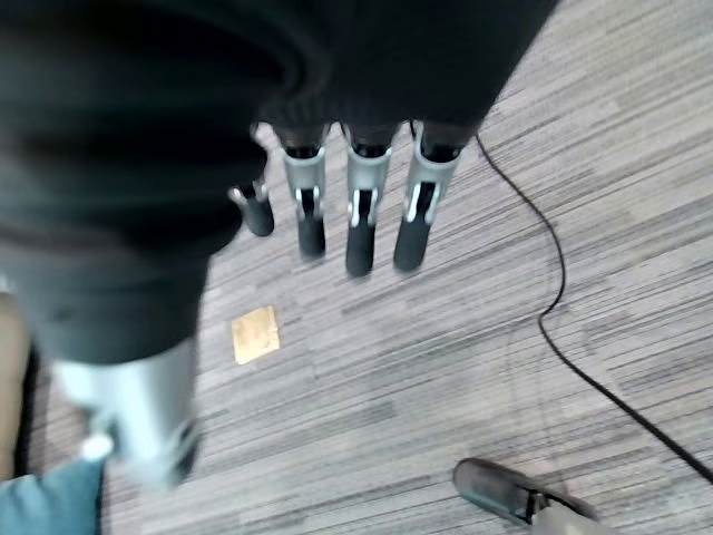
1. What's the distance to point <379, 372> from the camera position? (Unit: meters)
0.664 m
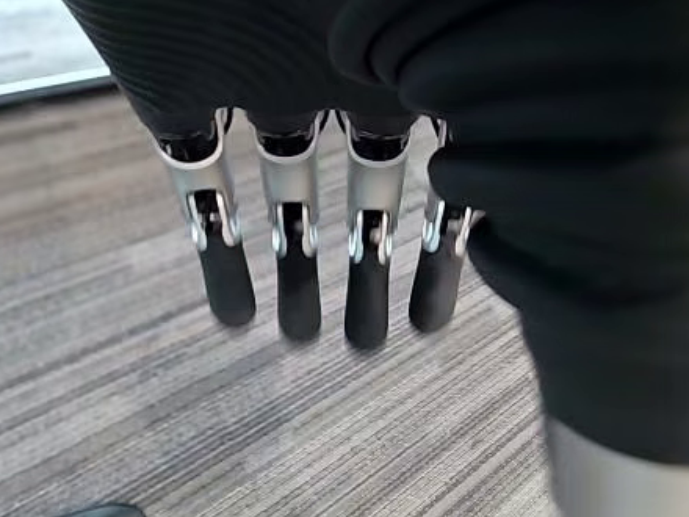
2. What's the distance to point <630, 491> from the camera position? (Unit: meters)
0.078 m
